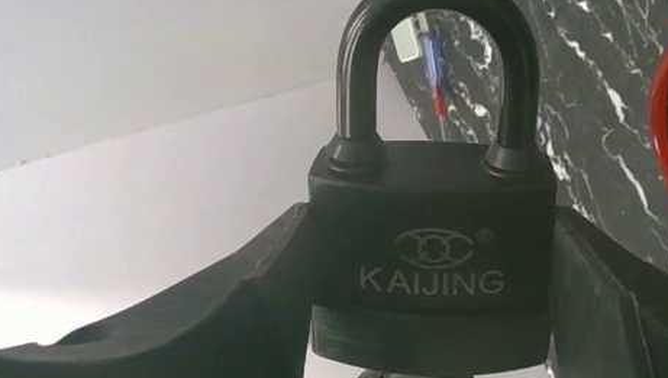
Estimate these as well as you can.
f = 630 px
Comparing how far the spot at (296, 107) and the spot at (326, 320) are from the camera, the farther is the spot at (296, 107).
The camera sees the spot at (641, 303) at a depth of 8.2 centimetres.
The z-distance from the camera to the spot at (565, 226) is 12.3 centimetres.
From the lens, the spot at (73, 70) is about 77.3 centimetres away.
